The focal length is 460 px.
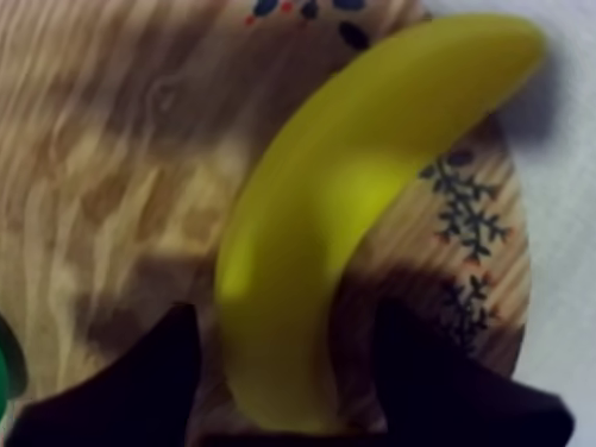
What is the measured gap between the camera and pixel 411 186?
0.456 feet

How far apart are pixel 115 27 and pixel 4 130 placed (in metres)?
0.063

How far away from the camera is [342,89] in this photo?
4.45 inches

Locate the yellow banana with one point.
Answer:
[356,202]

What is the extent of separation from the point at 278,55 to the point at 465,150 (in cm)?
6.4

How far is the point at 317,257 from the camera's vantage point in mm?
125

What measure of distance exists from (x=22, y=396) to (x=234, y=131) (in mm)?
172

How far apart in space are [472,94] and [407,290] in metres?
0.069

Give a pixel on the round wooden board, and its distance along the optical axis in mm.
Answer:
(94, 178), 152 mm

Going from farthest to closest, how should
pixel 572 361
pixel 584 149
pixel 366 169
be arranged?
pixel 572 361 > pixel 584 149 > pixel 366 169

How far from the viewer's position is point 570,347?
0.159 m

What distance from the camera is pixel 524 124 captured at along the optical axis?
137 mm

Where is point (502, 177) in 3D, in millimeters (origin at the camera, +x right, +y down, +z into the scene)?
(64, -14, 134)

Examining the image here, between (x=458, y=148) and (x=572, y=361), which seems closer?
(x=458, y=148)

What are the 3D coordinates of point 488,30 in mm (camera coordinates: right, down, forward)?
(50, -50, 104)

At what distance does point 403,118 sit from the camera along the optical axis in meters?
0.112

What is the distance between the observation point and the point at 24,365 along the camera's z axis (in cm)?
18.2

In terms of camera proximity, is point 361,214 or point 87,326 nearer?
point 361,214

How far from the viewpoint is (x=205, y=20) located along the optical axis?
132mm
